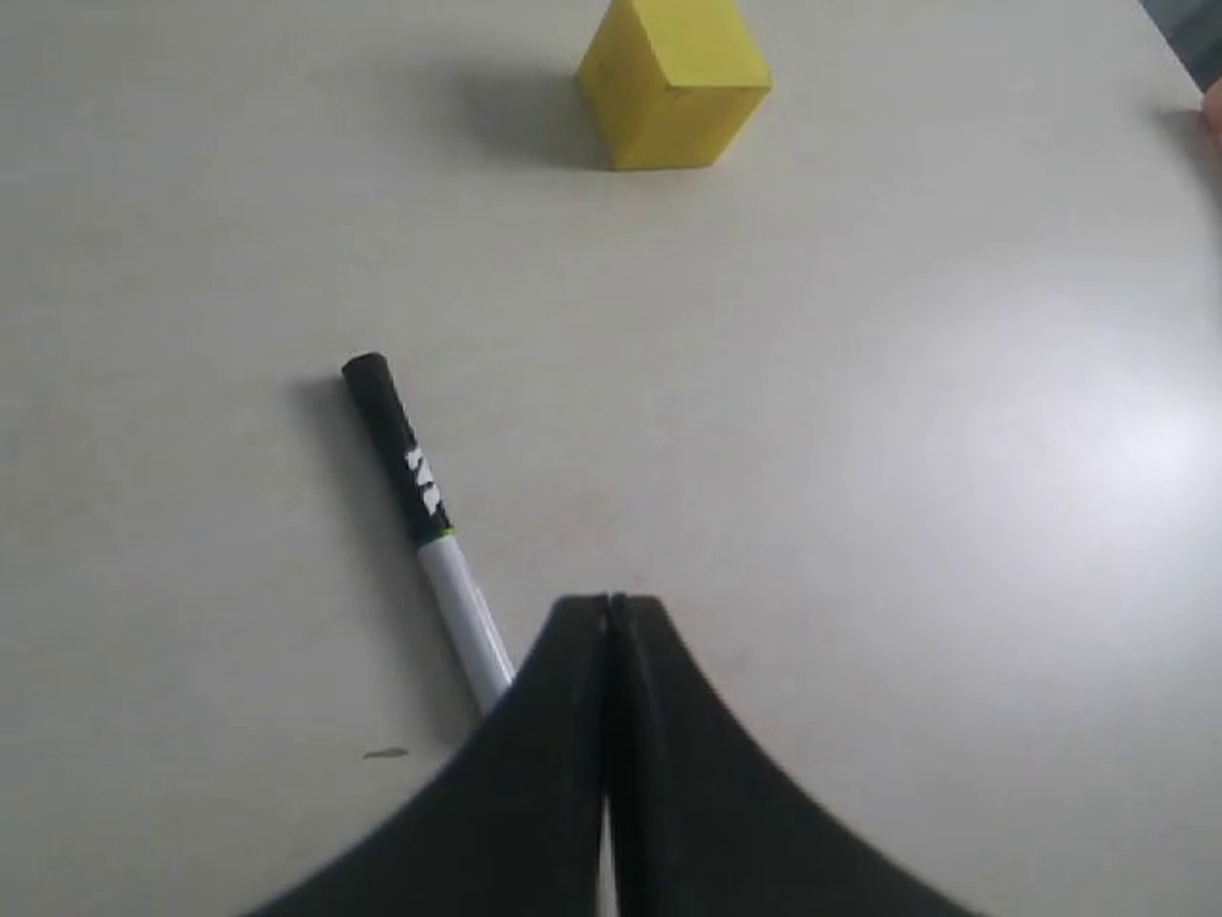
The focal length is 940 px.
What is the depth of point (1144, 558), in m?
0.477
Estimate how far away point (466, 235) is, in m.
0.407
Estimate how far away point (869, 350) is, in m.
0.468
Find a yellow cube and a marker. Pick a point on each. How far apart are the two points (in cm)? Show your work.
Yellow cube: at (671, 83), depth ≈ 41.5 cm
Marker: at (424, 530), depth ≈ 33.4 cm
Difference in the image plane ≈ 20.9 cm
Depth difference = 41.5 - 33.4 = 8.1 cm
Straight-line distance = √(difference in the image plane² + depth difference²) = √(20.9² + 8.1²) = 22.4 cm
